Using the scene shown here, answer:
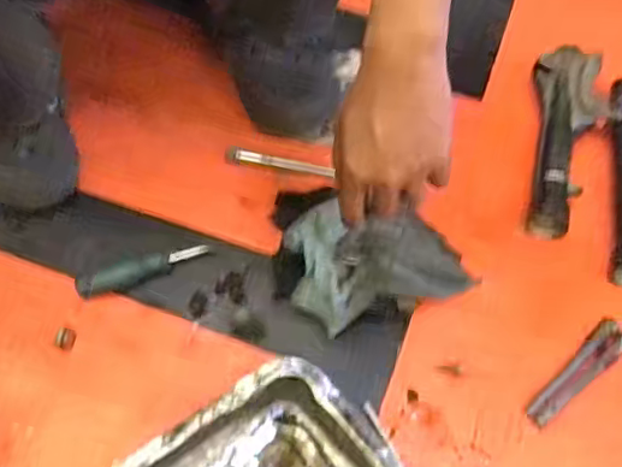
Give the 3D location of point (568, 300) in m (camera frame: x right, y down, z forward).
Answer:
(0.259, 0.067, 0.714)

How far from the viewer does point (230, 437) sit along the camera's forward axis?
593 millimetres

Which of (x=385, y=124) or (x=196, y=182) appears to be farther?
(x=196, y=182)

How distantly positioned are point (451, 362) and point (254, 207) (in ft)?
0.88

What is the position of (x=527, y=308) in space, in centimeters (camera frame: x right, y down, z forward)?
(21.6, 7.5, 70.6)

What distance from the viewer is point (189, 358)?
66.0cm

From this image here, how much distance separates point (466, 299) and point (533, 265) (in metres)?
0.09

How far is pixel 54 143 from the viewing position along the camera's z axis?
0.74m

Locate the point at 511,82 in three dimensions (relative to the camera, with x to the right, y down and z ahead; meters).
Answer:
(0.256, -0.193, 0.898)

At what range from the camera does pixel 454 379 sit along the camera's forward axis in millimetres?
661

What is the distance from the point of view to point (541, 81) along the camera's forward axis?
2.889 ft

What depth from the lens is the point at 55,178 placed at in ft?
2.44

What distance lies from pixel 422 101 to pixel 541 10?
2.158 ft

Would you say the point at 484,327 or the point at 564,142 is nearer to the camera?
the point at 484,327

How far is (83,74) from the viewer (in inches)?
33.16

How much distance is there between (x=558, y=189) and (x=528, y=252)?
8.1cm

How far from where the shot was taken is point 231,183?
797mm

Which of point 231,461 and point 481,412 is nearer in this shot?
point 231,461

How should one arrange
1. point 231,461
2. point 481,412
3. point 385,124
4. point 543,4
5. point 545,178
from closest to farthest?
point 385,124 < point 231,461 < point 481,412 < point 545,178 < point 543,4

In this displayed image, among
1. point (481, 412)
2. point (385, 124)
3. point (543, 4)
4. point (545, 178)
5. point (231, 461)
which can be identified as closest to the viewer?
point (385, 124)

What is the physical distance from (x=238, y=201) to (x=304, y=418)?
272mm

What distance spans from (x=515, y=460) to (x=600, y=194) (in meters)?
0.35

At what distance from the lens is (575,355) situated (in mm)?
679
